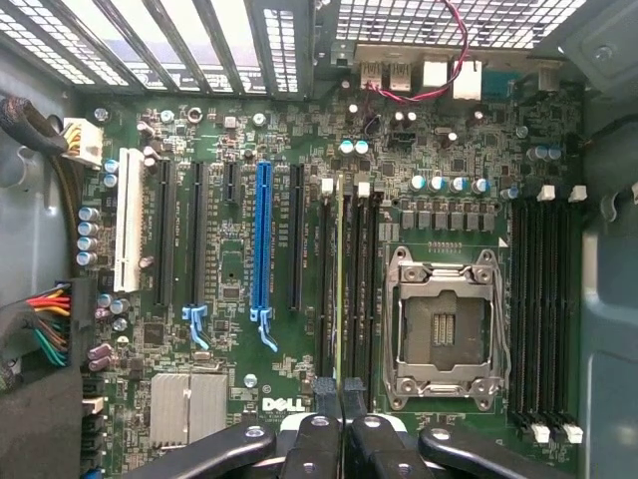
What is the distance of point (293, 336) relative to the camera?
25.2 centimetres

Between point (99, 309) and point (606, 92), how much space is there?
1.043 ft

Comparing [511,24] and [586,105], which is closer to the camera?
[511,24]

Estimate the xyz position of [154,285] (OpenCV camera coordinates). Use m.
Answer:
(-0.102, 0.026, 0.242)

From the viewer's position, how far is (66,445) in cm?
20.9

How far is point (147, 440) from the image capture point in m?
0.25

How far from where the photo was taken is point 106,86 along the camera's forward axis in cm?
24.0

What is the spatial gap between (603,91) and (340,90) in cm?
14.9

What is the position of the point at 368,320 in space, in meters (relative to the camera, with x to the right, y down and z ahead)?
(0.032, 0.049, 0.250)

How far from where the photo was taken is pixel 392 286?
252 mm

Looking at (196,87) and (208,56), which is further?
(196,87)

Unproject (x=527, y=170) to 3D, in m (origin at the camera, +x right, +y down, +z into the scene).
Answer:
(0.139, -0.049, 0.259)

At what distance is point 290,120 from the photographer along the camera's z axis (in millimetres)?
255

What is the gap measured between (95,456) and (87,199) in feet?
0.53

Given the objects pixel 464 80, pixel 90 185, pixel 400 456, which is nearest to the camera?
pixel 400 456

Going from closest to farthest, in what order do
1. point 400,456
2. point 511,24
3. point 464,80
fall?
point 400,456, point 511,24, point 464,80

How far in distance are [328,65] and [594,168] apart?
0.18 m

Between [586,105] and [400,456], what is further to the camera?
[586,105]

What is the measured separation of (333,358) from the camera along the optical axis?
247 millimetres

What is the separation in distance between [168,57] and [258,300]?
5.71 inches

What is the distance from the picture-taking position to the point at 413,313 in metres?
0.25

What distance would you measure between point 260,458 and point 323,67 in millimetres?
225

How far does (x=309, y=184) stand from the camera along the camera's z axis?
0.833 ft
